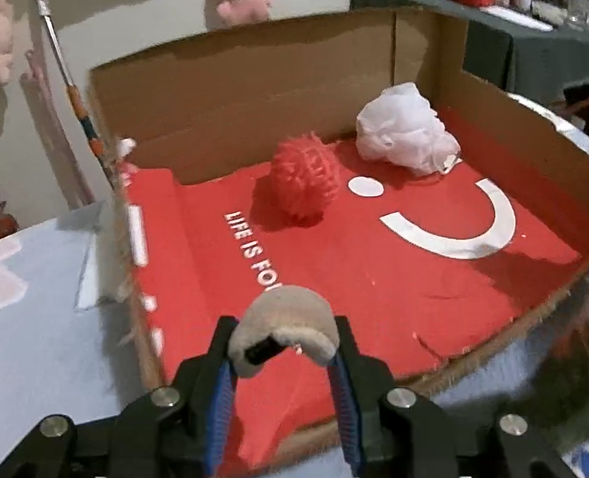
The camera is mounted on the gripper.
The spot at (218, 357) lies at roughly 3.7 in from the camera.
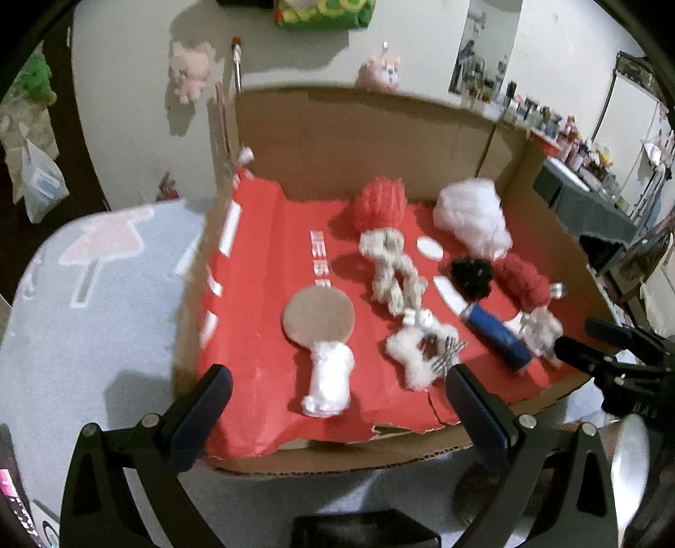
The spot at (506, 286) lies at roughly 9.5 in from the camera.
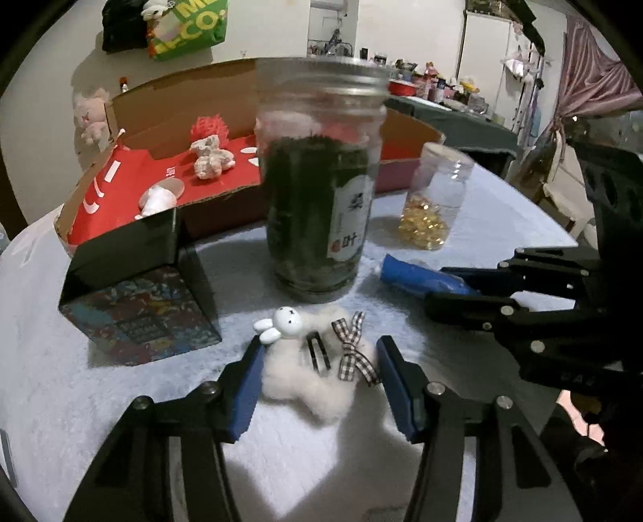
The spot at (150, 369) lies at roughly 4.3 in from the camera.
